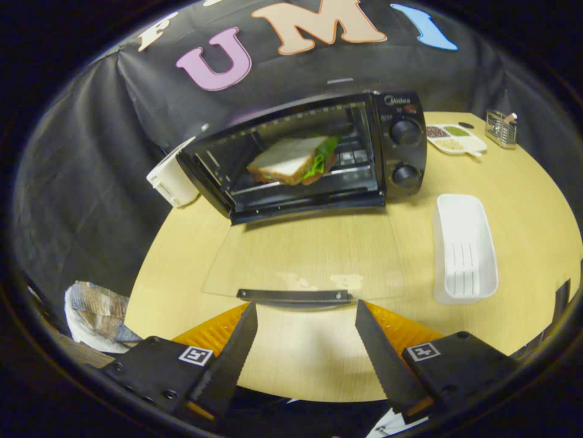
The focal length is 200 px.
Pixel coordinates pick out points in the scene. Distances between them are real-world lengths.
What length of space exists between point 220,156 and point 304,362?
1.245ft

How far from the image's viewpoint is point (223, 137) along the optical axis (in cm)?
23.8

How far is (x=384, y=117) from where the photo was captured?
17.9cm

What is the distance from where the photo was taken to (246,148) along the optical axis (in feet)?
1.345

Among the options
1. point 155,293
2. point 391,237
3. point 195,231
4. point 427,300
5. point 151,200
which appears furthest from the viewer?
point 151,200

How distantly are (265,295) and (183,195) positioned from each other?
46.3 centimetres

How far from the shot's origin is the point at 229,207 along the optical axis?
35.1 cm

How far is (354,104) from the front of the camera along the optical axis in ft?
0.587

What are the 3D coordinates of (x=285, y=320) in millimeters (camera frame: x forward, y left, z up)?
(222, 11, -146)

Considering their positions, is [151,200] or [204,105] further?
[151,200]

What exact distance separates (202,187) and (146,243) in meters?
0.645

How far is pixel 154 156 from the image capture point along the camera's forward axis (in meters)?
0.741

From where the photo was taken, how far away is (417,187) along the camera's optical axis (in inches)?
9.91

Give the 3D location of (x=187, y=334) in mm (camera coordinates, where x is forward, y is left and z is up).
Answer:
(82, 61, -73)

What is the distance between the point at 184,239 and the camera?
17.37 inches

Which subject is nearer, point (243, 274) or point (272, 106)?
point (272, 106)

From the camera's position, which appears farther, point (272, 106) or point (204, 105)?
point (204, 105)

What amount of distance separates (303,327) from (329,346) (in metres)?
0.042

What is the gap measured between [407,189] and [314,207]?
14.7 cm

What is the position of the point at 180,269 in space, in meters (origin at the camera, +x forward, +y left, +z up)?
(0.370, 0.241, -0.119)

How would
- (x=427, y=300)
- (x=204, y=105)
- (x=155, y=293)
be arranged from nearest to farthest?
(x=427, y=300), (x=155, y=293), (x=204, y=105)

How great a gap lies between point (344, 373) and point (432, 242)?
0.225m

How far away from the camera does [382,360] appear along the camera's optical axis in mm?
67
